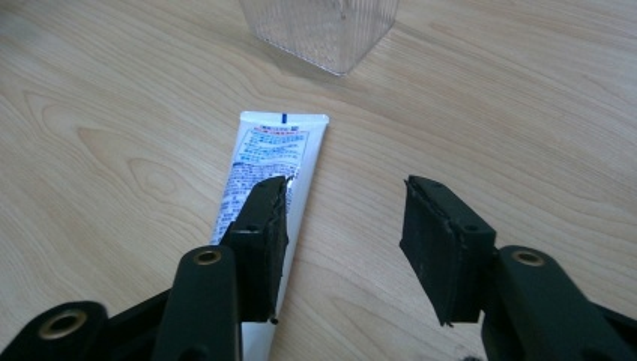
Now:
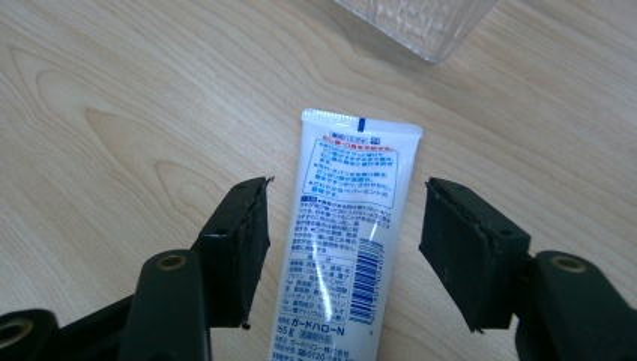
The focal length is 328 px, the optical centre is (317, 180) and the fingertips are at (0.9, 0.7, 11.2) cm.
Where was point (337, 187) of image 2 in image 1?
[260, 156]
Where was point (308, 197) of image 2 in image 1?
[237, 163]
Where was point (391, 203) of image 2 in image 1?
[299, 163]
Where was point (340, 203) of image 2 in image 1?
[260, 165]
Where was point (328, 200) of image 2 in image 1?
[252, 164]
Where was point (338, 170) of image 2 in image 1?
[263, 147]
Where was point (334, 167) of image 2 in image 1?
[260, 145]
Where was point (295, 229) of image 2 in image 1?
[226, 184]
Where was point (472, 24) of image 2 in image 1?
[367, 49]
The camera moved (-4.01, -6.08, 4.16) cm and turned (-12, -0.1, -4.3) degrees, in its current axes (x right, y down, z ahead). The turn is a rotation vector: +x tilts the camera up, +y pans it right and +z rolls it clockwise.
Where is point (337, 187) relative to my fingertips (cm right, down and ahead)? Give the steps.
Match in image 1: (260, 156)
Lens distortion: small
Corrected for the turn = (260, 156) rotated by (12, 0.1, 4.3) degrees = (263, 80)
Parallax in y = 80 - 187 = -107 px
Pixels from centre = 80 - 180 = -100 px
Depth = (focal length * move down - pixels from centre * move ahead) / parallax = (328 * (-6.08) - (-100) * 4.16) / (-107) = (-1994.24 - (-416)) / (-107) = -1578.24 / (-107) = 14.7 cm
Right of the camera = (x - centre x) * depth / focal length = (337 - 317) * 14.7 / 328 = 0.9 cm
Down from the camera = (y - centre y) * depth / focal length = (187 - 180) * 14.7 / 328 = 0.3 cm
From the fingertips = (right, down, depth) - fingertips = (0.9, 0.3, 14.7) - (0.9, 0.7, 11.2) = (0.0, -0.4, 3.5) cm
Between the fingers? no
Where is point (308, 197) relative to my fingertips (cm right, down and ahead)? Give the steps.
Match in image 1: (237, 163)
Lens distortion: small
Corrected for the turn = (237, 163) rotated by (12, 0.1, 4.3) degrees = (239, 86)
Parallax in y = 86 - 197 = -111 px
Pixels from centre = 86 - 180 = -94 px
Depth = (focal length * move down - pixels from centre * move ahead) / parallax = (328 * (-6.08) - (-94) * 4.16) / (-111) = (-1994.24 - (-391.04)) / (-111) = -1603.2 / (-111) = 14.4 cm
Right of the camera = (x - centre x) * depth / focal length = (308 - 317) * 14.4 / 328 = -0.4 cm
Down from the camera = (y - centre y) * depth / focal length = (197 - 180) * 14.4 / 328 = 0.7 cm
From the fingertips = (right, down, depth) - fingertips = (-0.4, 0.7, 14.4) - (0.9, 0.7, 11.2) = (-1.3, 0.0, 3.2) cm
Between the fingers? no
